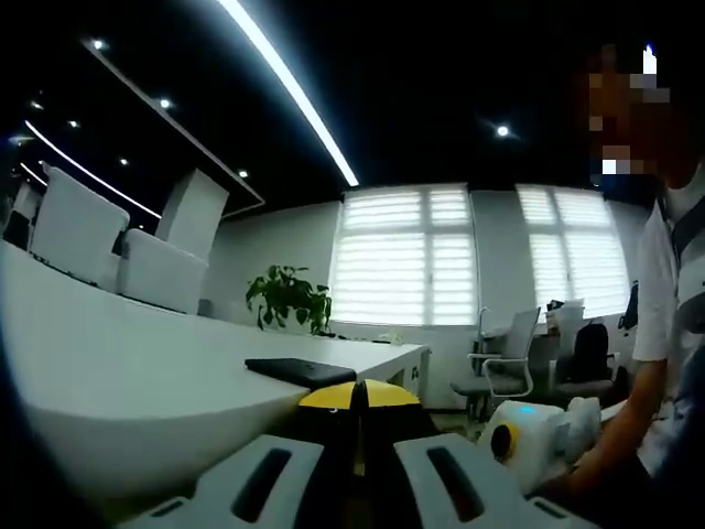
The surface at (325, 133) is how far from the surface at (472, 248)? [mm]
1965 mm
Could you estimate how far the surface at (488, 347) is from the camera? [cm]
176.2 cm
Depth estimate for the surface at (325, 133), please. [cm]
199.6 cm
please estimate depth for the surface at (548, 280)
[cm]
195.5 cm
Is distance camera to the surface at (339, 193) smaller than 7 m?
yes
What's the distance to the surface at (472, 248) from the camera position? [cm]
238.8 cm
